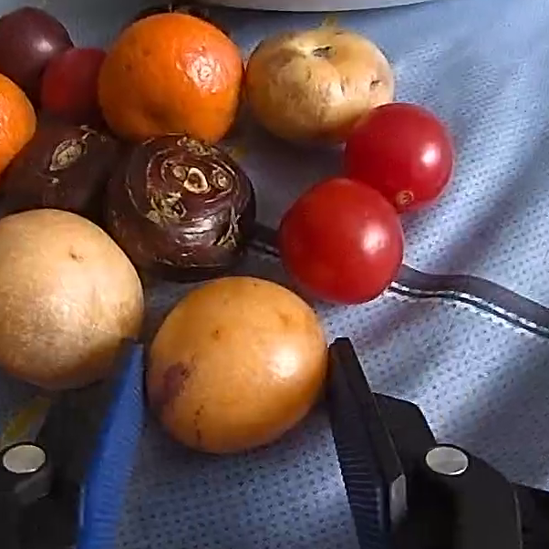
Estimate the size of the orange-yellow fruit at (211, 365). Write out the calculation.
Physical size ~ 3.7 cm
Edges: (147, 365), (326, 365)
Apparent size = 326 - 147 = 179 px
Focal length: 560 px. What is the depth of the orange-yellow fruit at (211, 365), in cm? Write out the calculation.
Depth = focal length * physical size / apparent size = 560 * 3.7 / 179 = 11.6 cm
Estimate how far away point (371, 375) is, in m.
0.126
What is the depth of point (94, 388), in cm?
9.9
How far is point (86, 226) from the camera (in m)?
0.134
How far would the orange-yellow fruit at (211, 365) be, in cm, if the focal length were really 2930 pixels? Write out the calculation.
Depth = focal length * physical size / apparent size = 2930 * 3.7 / 179 = 60.6 cm
